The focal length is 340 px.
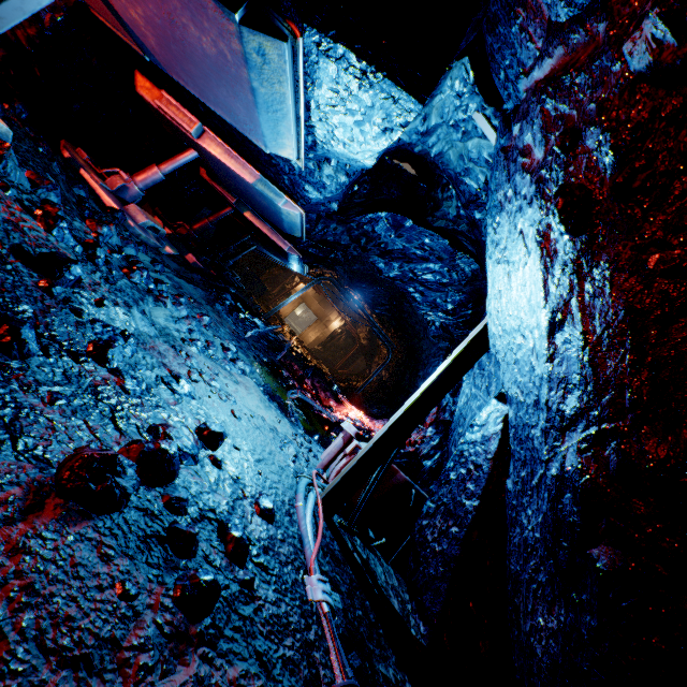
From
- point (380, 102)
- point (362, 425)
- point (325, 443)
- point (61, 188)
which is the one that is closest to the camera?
point (380, 102)

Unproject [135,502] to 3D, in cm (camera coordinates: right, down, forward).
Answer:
(-90, 69, 149)

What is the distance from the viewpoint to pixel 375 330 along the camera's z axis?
51.5 ft

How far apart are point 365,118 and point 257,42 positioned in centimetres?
99

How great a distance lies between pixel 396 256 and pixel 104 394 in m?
6.32

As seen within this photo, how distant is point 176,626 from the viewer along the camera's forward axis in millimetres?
1246

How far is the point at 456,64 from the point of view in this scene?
2980 mm

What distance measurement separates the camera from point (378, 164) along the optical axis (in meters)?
7.40

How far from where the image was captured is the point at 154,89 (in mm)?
5098

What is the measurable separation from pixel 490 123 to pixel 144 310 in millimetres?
3715

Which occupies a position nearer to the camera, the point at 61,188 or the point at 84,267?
the point at 84,267

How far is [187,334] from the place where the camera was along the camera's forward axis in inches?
162

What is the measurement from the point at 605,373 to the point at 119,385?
2474 mm

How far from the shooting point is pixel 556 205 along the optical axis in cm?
150

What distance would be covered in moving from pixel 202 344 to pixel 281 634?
126 inches

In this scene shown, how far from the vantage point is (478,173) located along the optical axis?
14.8 feet

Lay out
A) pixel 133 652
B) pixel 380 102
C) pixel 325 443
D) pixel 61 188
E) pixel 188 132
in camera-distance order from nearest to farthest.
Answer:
pixel 133 652 → pixel 380 102 → pixel 61 188 → pixel 188 132 → pixel 325 443

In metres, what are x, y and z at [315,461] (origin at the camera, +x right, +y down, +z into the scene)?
(-0.37, 1.51, 4.41)

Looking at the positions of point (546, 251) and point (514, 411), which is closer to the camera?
point (546, 251)

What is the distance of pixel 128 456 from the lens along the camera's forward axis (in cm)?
162

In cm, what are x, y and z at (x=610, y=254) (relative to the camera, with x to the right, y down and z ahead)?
(108, -36, 140)

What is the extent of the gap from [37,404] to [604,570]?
7.82ft

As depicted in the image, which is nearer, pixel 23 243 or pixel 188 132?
pixel 23 243
